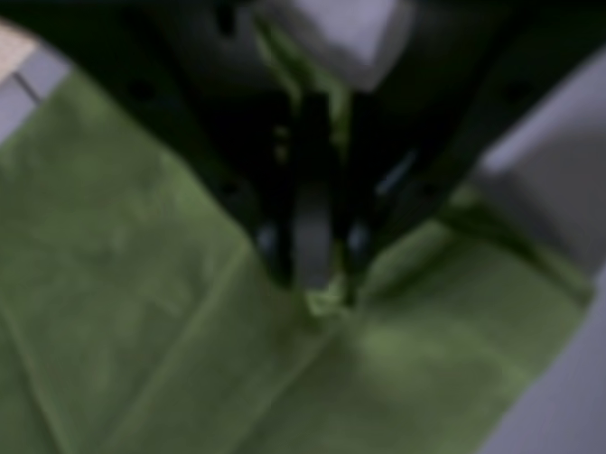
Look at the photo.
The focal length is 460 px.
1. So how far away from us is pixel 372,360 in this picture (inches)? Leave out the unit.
5.1
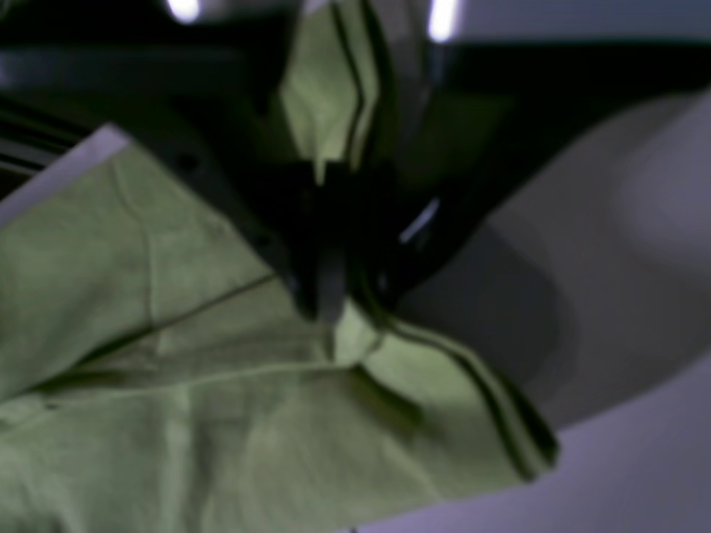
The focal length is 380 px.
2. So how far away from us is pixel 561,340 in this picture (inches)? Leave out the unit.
4.1
